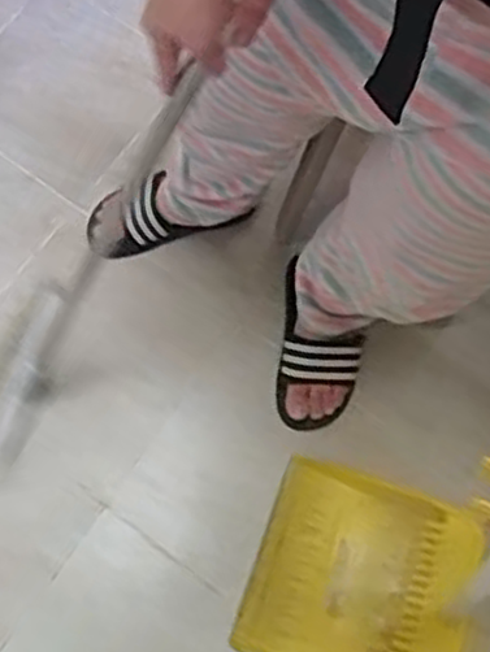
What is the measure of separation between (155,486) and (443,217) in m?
0.632

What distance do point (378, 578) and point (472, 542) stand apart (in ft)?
0.486

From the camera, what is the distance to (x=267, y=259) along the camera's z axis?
1281 mm

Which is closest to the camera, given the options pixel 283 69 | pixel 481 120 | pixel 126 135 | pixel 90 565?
pixel 481 120

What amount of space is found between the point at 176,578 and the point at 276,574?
0.130m

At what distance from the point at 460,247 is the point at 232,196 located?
1.484 ft

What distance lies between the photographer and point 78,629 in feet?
3.815

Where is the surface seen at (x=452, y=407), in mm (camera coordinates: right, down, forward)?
(287, 108, 1290)

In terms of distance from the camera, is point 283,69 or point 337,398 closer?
point 283,69

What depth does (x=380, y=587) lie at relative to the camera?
115.5 cm

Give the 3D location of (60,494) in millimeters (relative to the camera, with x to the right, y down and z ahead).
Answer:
(-240, 214, 1192)

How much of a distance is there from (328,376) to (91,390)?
318 mm

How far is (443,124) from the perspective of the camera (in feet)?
1.947

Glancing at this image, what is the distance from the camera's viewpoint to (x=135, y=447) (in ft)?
3.950

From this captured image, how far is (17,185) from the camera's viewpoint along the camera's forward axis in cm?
130.5

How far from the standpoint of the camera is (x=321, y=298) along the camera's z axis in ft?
3.816

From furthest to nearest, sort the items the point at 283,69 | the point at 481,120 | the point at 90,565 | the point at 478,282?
the point at 90,565 > the point at 478,282 > the point at 283,69 > the point at 481,120

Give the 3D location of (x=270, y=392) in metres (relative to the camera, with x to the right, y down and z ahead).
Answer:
(0.034, 0.087, 1.241)

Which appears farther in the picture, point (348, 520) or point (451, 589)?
point (348, 520)

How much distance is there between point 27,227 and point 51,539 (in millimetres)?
430

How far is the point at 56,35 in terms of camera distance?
1373 millimetres

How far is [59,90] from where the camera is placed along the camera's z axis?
4.418 ft
